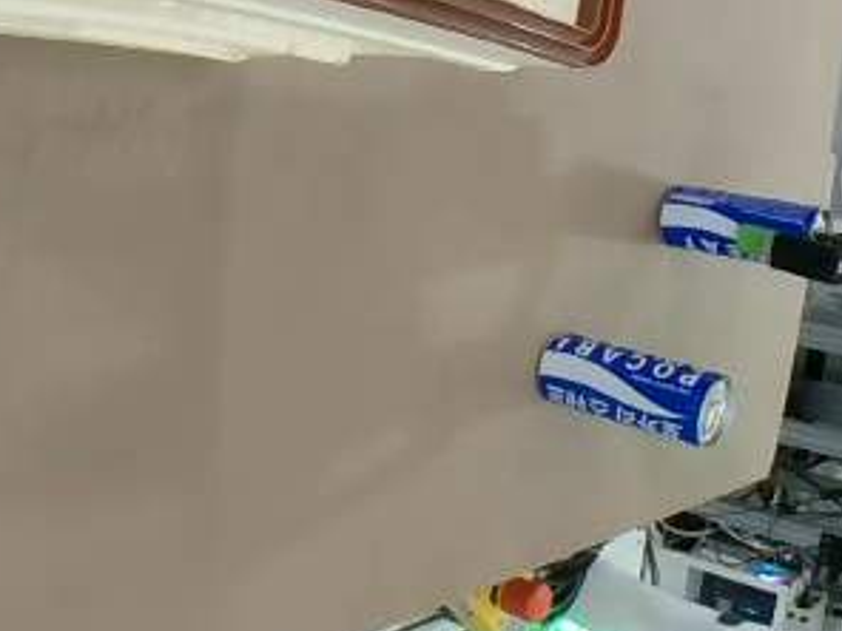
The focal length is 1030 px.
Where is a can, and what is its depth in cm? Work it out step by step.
Location: (655, 393)
Opposite edges: (542, 361), (733, 417)
Size in pixels = sqrt((733 - 542)^2 + (417 - 361)^2) = 199 px
Real size: about 13.9 cm
Depth = focal length * real size / size in pixels = 1030 * 13.9 / 199 = 71.9 cm
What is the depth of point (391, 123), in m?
0.543
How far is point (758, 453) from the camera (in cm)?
114.2
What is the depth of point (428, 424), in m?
0.642
